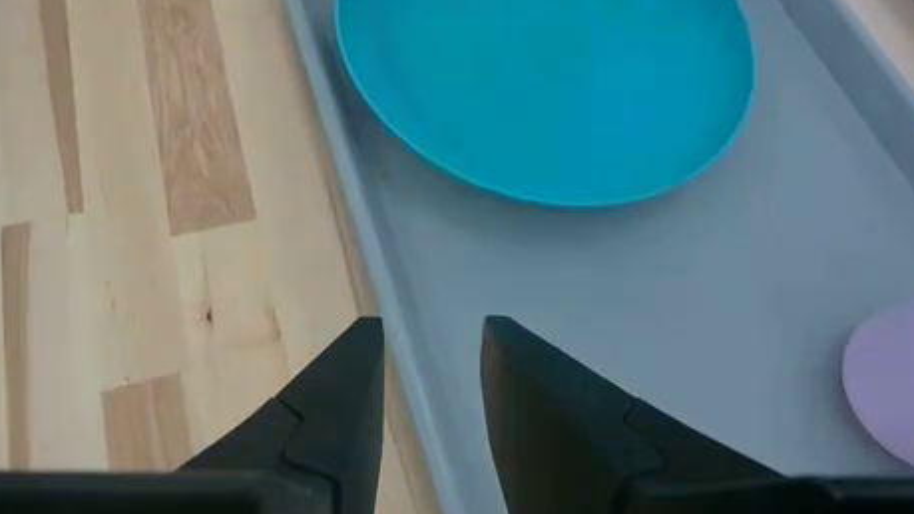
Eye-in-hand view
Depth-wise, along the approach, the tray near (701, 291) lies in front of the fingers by 222 mm.
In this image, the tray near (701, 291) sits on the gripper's right.
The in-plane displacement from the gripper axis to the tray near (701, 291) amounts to 169 mm to the right and 100 mm down.
